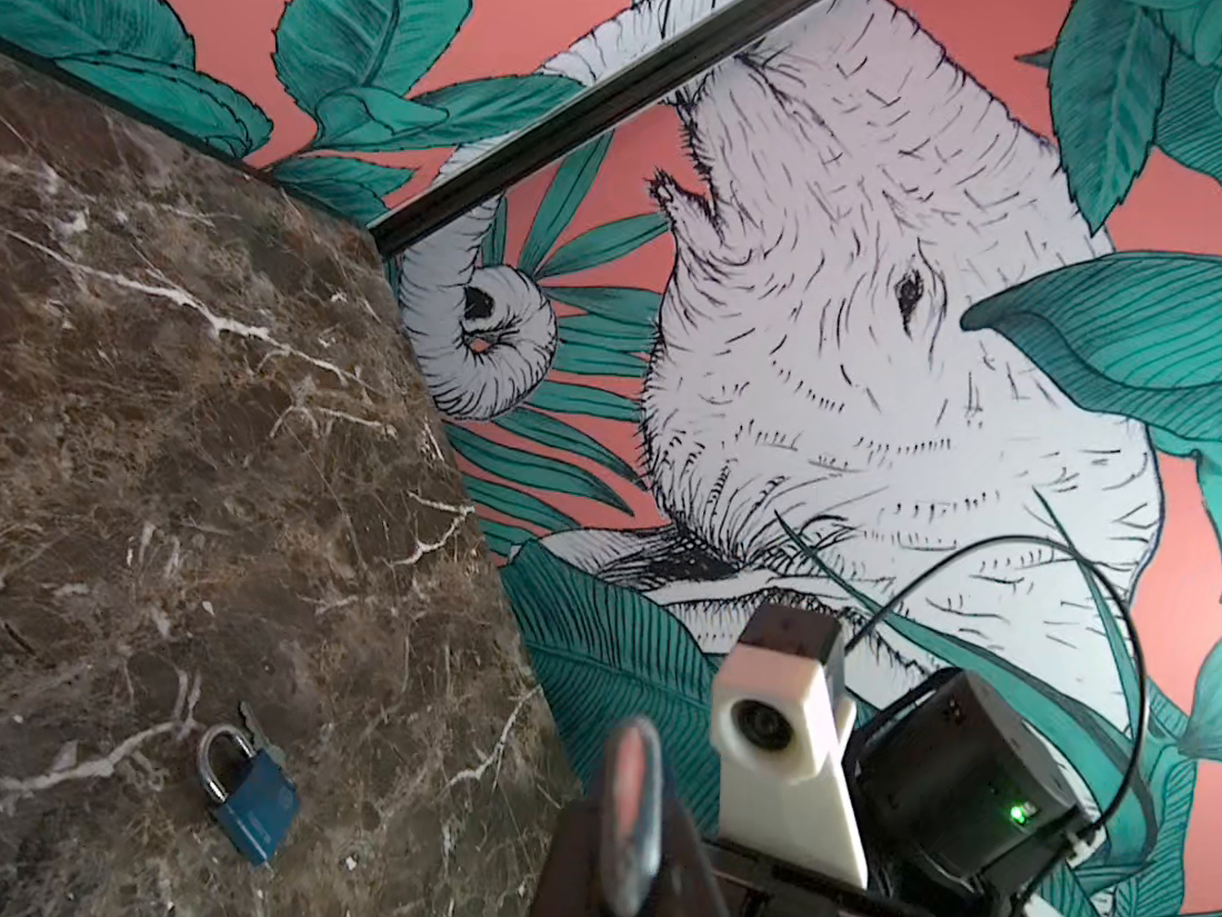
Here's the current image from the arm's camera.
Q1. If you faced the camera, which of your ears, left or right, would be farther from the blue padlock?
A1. Left.

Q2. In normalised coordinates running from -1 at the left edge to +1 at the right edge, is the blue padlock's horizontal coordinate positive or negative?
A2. Negative.

